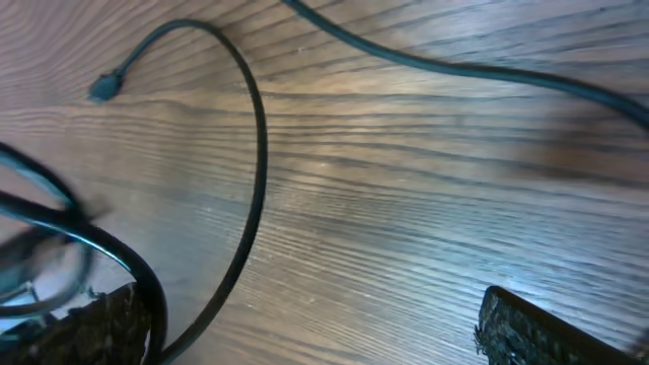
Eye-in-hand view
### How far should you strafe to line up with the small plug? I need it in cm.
Roughly 17.1 cm to the left.

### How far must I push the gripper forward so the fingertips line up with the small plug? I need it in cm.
About 19.0 cm along the axis.

